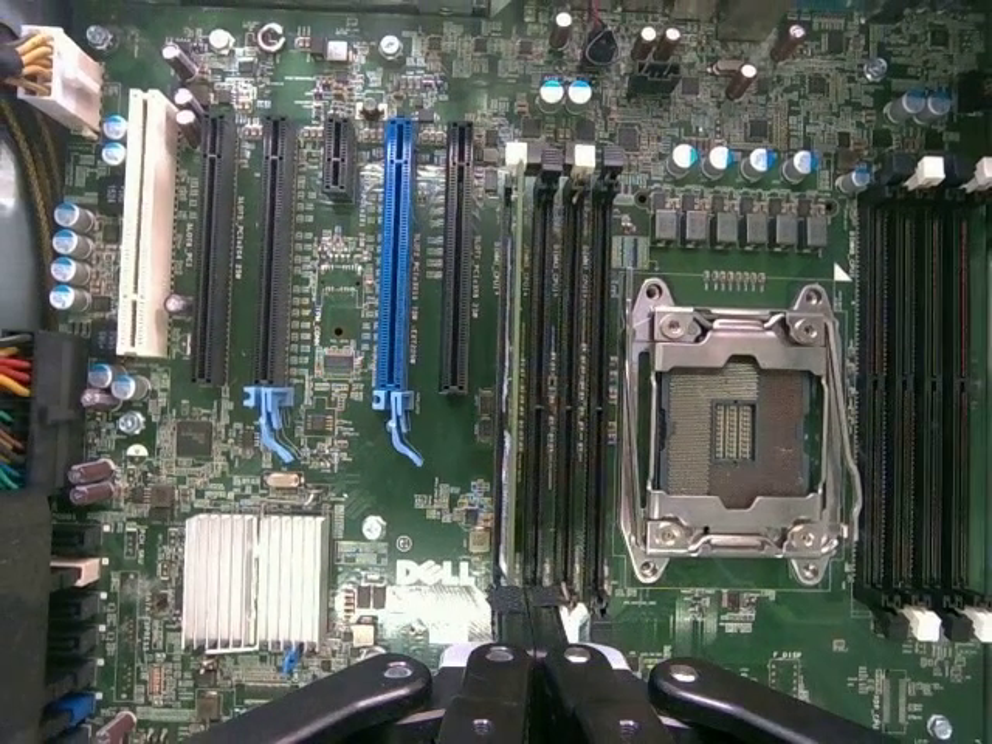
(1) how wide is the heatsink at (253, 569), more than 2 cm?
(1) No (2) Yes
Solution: 2
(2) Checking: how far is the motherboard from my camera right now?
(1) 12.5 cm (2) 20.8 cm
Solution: 2
